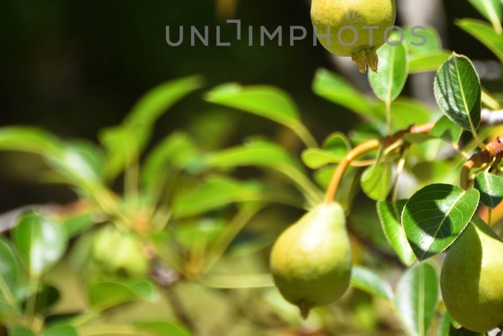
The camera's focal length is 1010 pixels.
<question>How far off is the pear stem located at (367, 149) from whoever took this picture (cm)?</question>
<answer>49.8</answer>
<question>Report the longest visible dimension of the pear stem located at (367, 149). In cm, please.</question>
<answer>6.1</answer>
